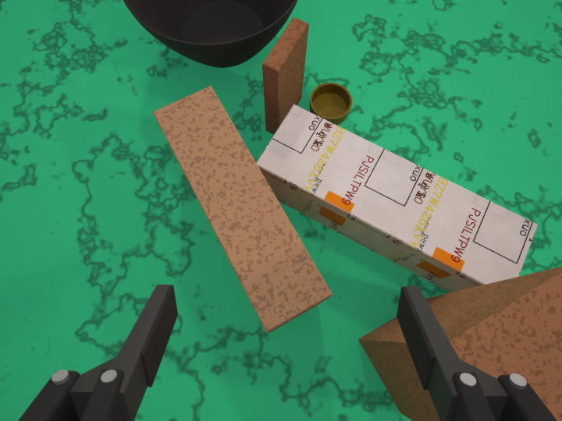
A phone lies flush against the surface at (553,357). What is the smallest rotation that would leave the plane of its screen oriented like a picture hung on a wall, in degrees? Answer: About 90°
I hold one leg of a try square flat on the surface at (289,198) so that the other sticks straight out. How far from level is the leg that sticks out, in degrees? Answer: About 0°
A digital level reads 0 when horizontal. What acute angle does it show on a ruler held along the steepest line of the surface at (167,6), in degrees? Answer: About 59°
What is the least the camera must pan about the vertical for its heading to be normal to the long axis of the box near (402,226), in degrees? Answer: About 29°
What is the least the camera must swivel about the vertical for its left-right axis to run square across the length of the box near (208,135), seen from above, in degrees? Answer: About 31°
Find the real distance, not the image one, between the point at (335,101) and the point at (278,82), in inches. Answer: About 4 inches
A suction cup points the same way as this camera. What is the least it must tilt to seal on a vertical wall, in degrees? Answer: About 72°
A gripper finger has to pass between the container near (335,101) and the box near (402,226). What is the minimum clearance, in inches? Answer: About 1 inch
